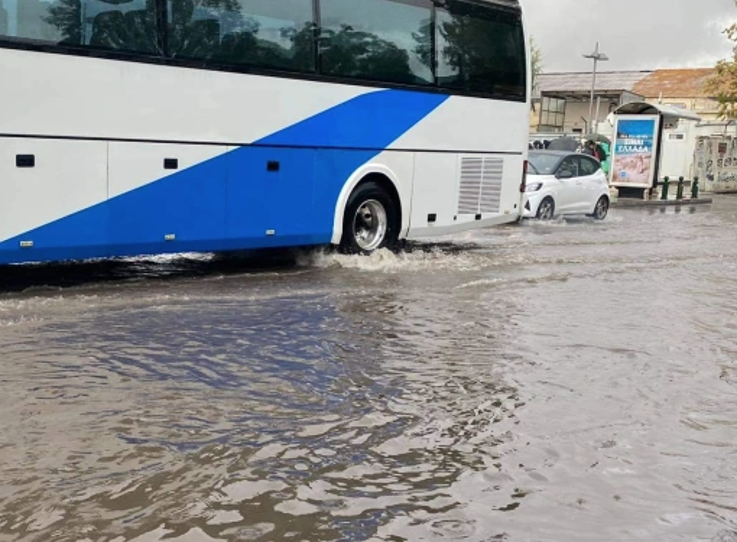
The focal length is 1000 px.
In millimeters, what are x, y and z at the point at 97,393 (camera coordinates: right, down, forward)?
(-1687, 763, 6162)

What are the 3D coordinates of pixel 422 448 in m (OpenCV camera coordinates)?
(0.30, 0.99, 5.54)

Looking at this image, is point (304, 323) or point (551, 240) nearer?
point (304, 323)

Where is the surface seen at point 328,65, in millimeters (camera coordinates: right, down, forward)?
(-482, -2446, 12240)

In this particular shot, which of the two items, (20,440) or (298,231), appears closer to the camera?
(20,440)

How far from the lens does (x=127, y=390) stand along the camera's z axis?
6.28m

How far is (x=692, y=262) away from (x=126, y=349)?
36.2ft

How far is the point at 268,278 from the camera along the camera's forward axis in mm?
12047

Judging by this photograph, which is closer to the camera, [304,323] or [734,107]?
[304,323]

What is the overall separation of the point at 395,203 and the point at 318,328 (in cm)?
522

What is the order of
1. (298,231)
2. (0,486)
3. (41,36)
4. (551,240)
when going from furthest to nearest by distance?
(551,240) → (298,231) → (41,36) → (0,486)

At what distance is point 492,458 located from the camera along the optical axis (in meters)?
5.46

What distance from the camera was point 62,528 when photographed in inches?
162

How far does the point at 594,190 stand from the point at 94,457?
20494 millimetres

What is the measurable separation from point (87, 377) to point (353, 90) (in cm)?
693

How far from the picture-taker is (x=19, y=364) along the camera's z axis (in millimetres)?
6777

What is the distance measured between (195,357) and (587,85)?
50.7 meters

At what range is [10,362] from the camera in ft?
22.4

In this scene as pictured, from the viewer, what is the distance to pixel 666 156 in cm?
3448

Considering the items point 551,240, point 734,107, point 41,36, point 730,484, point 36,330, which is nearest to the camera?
point 730,484

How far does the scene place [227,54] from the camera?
438 inches

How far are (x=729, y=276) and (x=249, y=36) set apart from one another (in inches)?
299

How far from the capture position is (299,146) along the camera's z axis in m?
12.1
